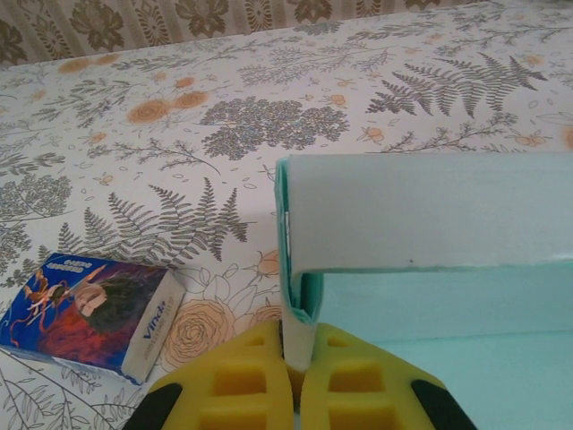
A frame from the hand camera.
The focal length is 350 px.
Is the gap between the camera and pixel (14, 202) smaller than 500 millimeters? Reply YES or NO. YES
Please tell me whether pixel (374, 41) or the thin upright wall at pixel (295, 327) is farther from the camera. pixel (374, 41)
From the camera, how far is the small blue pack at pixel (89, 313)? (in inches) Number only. 6
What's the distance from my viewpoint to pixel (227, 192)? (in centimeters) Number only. 25
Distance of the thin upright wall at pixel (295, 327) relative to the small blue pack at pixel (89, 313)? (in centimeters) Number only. 14
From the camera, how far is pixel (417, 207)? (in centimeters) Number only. 6
